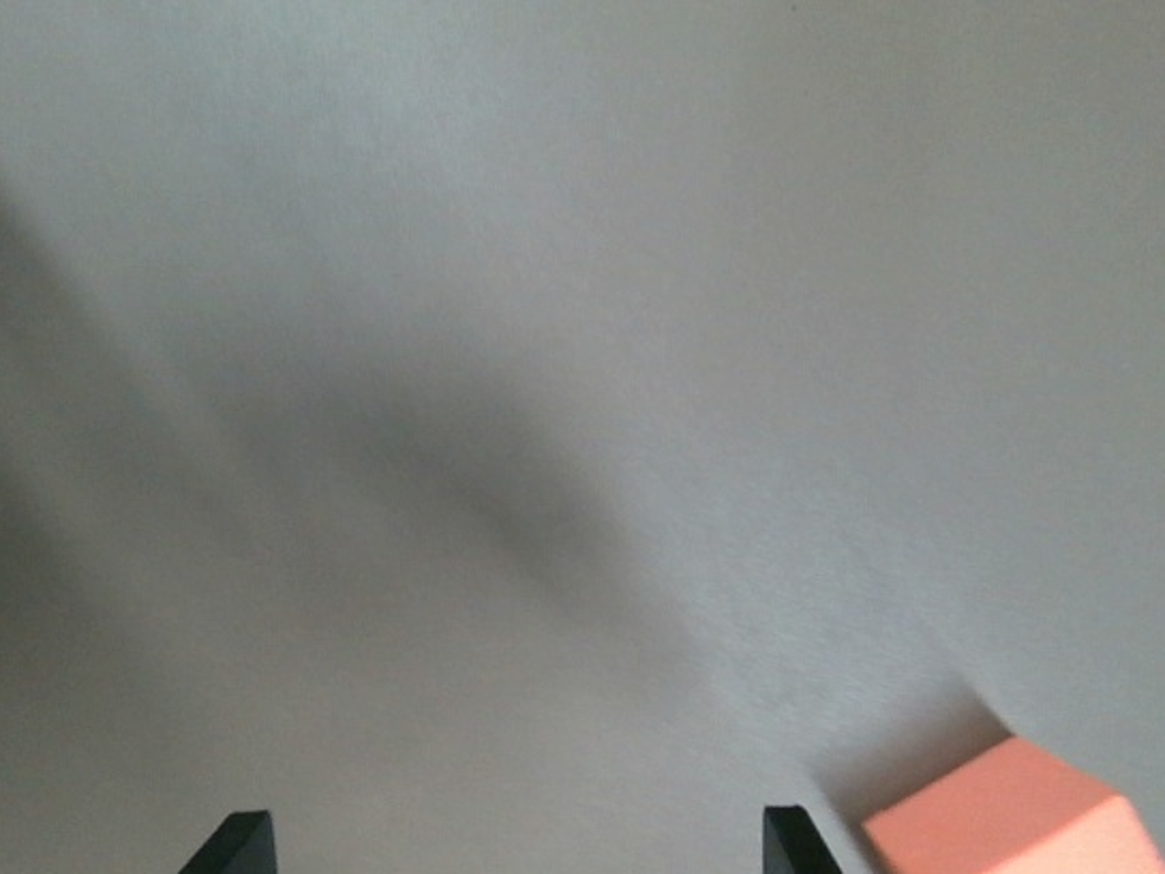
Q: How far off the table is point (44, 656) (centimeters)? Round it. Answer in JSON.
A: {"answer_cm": 0}
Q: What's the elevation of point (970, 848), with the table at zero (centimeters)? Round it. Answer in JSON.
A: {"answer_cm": 4}
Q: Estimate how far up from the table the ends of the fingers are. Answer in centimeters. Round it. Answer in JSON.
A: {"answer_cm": 13}
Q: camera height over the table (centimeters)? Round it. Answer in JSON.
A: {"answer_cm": 29}
